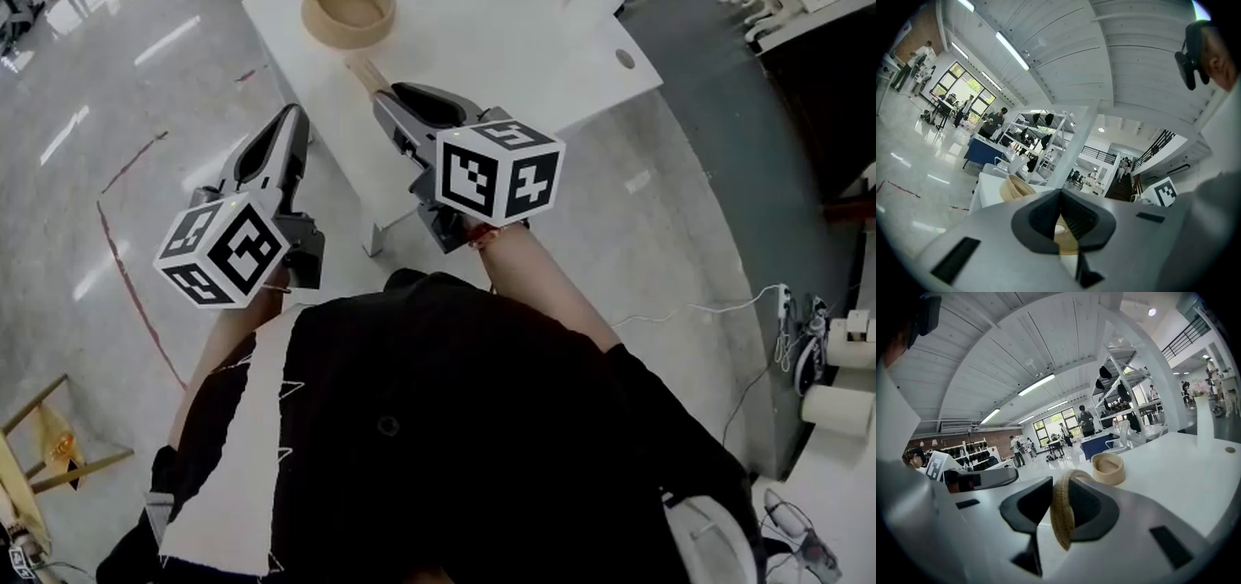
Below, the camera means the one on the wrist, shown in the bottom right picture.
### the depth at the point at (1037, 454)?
504 centimeters.

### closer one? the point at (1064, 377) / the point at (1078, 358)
The point at (1078, 358) is closest.

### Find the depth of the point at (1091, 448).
184 centimeters.

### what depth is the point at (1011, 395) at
About 265 centimeters.

